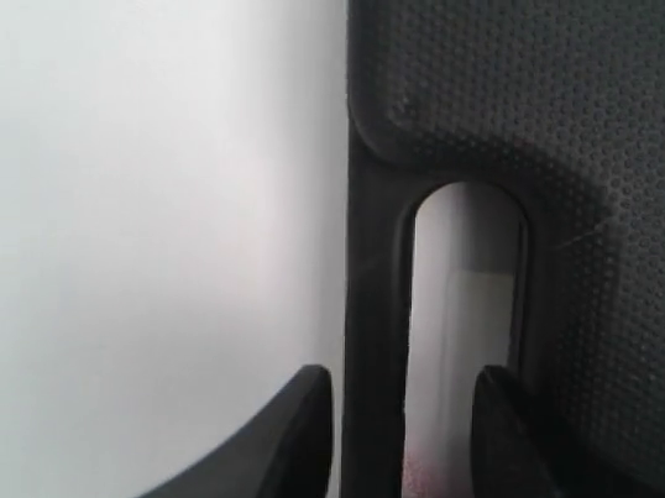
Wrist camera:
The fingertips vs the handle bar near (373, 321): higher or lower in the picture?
lower
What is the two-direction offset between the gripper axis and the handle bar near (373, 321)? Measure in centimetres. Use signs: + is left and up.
(0.6, 2.3)
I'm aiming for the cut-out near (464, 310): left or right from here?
right
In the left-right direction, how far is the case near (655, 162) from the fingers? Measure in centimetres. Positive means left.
-4.2
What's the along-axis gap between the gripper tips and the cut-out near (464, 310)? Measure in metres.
0.051
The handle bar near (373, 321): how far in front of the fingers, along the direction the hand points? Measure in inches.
0.3
